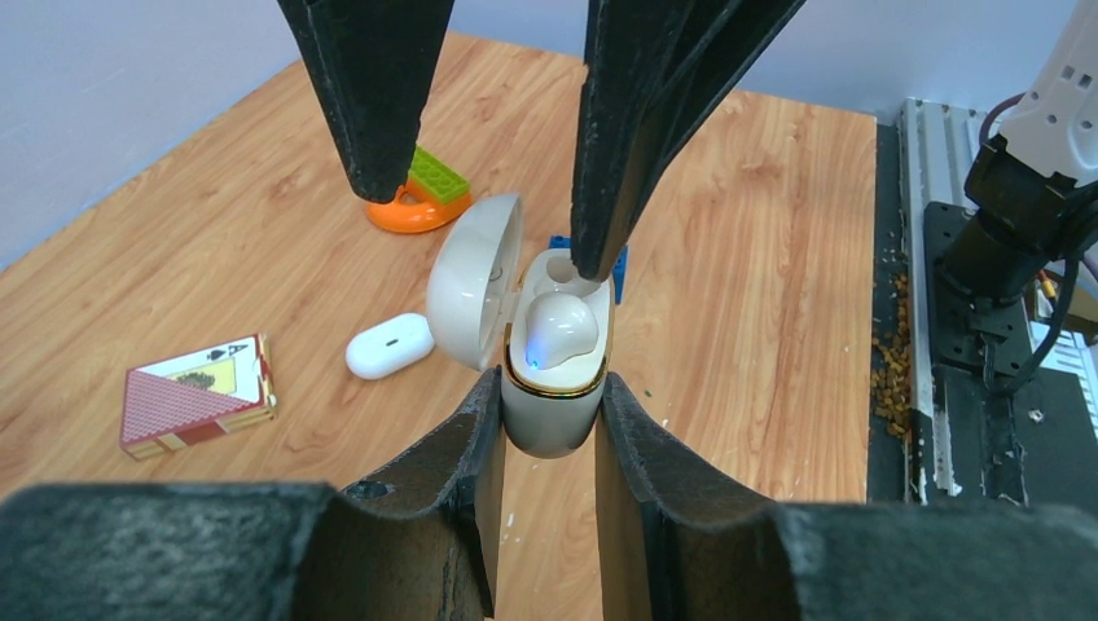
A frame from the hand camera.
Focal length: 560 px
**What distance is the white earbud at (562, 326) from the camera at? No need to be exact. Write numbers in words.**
one hundred eleven millimetres

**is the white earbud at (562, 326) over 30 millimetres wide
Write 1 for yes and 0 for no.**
0

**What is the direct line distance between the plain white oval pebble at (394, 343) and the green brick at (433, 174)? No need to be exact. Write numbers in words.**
one hundred eighty-nine millimetres

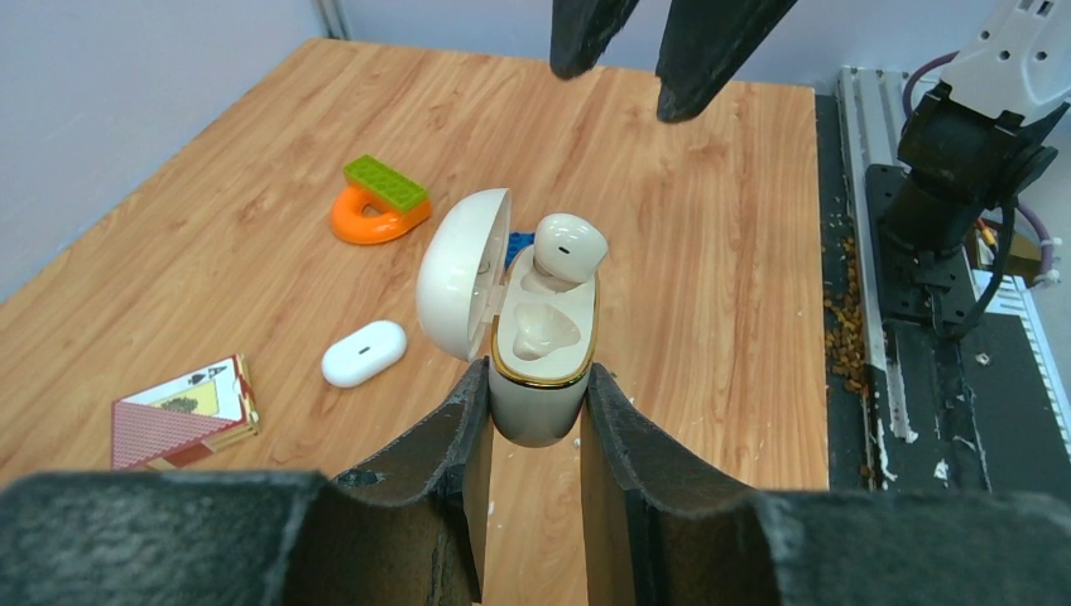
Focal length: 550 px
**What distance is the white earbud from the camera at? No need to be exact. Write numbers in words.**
one hundred twenty-six millimetres

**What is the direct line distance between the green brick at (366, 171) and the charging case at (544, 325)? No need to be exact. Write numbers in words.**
four hundred seventy-six millimetres

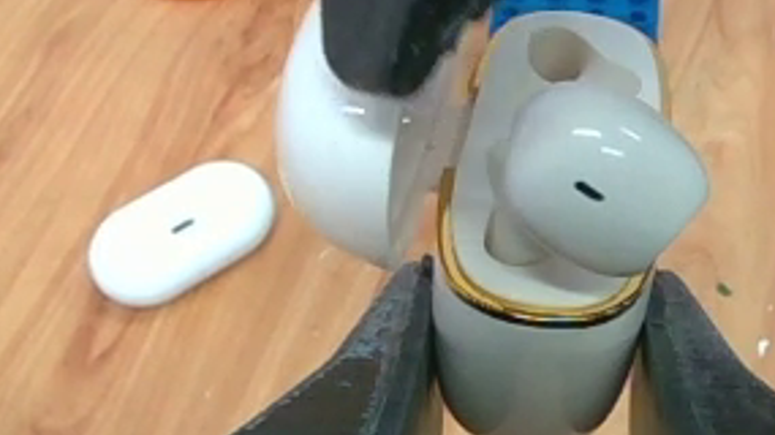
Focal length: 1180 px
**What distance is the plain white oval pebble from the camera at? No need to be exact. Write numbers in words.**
four hundred eleven millimetres

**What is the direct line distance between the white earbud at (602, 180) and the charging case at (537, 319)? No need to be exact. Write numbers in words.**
eighteen millimetres

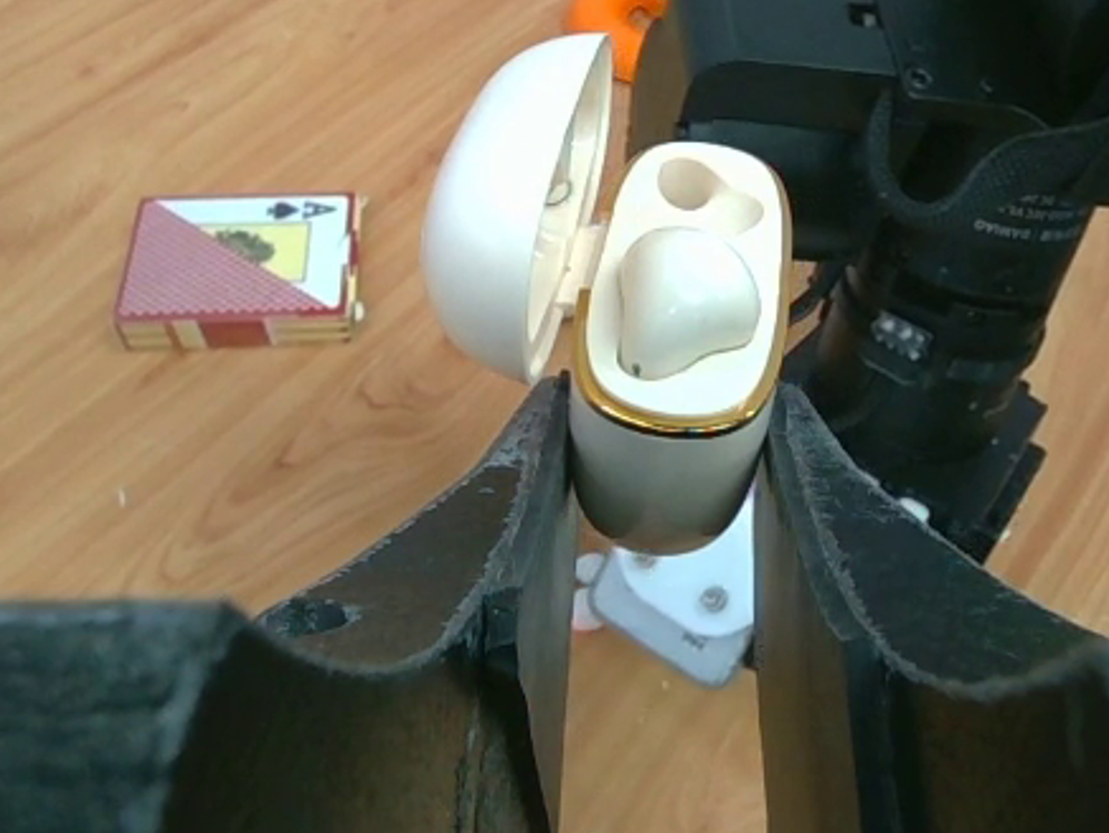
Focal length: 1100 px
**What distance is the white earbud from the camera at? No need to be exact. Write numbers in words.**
one hundred twelve millimetres

